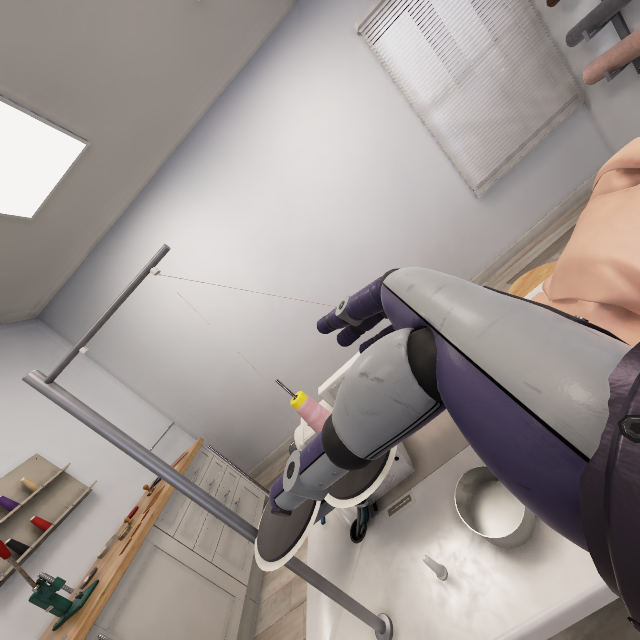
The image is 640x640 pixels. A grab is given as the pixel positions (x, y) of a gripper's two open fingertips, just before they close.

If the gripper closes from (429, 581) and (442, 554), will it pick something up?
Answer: Yes

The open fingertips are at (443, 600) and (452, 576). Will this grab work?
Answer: No

